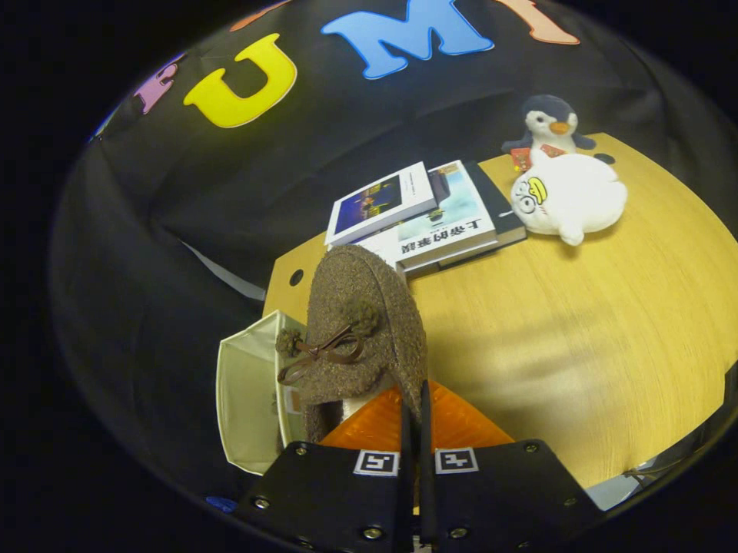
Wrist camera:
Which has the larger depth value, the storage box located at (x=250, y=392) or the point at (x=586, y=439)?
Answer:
storage box located at (x=250, y=392)
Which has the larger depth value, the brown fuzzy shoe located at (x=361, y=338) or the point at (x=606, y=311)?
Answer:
point at (x=606, y=311)
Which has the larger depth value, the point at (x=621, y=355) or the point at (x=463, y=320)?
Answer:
point at (x=463, y=320)
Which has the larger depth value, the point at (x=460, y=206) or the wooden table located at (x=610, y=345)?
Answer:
point at (x=460, y=206)
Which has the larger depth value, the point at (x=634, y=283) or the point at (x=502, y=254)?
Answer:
point at (x=502, y=254)
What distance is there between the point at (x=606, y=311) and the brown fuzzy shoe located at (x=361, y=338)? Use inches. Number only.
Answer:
12.6
